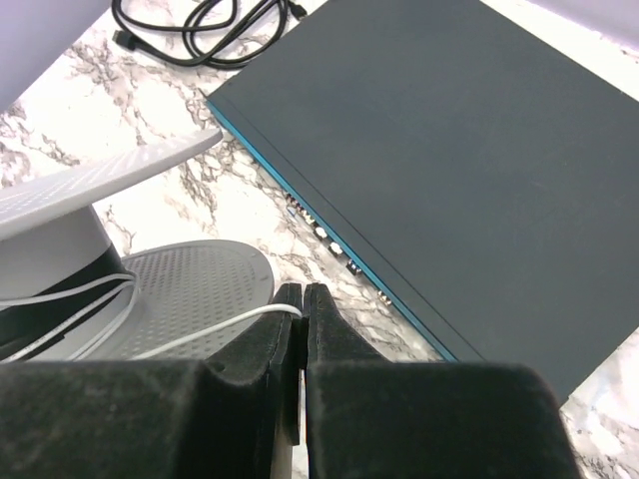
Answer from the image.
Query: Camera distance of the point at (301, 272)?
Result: Looks like 40.4 cm.
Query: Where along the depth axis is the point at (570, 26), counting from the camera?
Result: The point at (570, 26) sits about 44.2 cm away.
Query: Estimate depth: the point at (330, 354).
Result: Maybe 8.0 cm.
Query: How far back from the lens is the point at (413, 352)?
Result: 36.4 cm.
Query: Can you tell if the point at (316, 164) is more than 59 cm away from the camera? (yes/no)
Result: no
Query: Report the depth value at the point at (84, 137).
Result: Roughly 50.3 cm.
